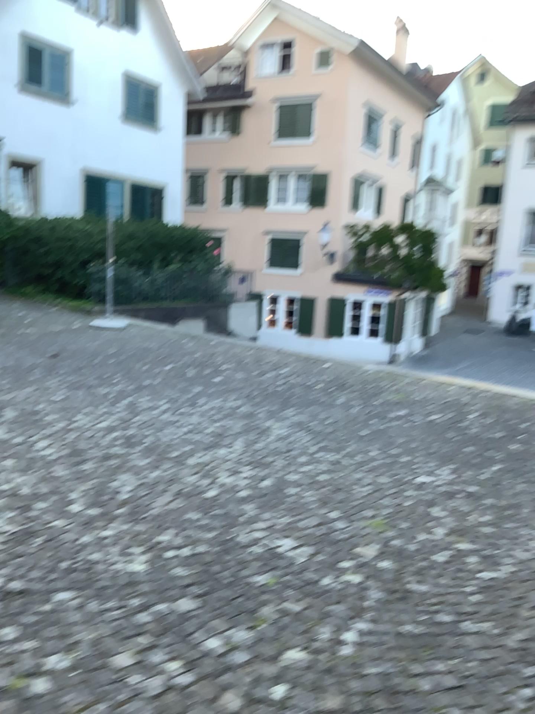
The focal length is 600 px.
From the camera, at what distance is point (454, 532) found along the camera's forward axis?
11.0 ft

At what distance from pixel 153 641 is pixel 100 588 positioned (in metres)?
0.40

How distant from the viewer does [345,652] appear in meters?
2.12

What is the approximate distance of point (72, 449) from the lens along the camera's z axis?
4.08 m

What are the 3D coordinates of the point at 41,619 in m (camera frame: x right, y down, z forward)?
(-0.80, 0.96, 2.13)

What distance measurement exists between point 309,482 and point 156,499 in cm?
107

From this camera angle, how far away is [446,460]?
4.84 metres

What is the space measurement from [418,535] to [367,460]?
1342 millimetres

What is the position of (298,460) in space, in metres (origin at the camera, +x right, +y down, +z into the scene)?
(0.23, 0.81, 4.39)

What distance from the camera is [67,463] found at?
12.5 ft

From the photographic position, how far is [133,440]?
174 inches

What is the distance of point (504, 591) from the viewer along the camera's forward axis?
2.72 metres

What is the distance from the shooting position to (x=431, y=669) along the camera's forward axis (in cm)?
208

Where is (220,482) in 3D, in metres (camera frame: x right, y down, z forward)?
(-0.29, 0.83, 3.74)

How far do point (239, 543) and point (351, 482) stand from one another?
1318 mm

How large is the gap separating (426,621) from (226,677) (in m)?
0.89

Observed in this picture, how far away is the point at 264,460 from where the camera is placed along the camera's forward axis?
431cm

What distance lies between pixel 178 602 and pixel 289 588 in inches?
19.1
